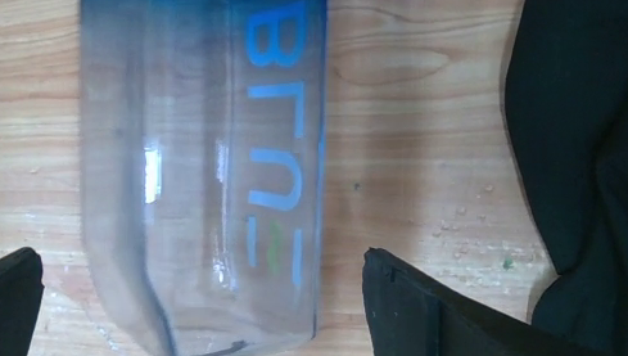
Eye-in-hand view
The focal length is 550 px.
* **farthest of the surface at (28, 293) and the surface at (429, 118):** The surface at (429, 118)
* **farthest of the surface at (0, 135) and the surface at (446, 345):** The surface at (0, 135)
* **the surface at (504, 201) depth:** 9.2 in
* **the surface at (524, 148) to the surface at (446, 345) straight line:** 5.7 in
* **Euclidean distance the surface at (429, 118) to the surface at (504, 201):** 1.7 in
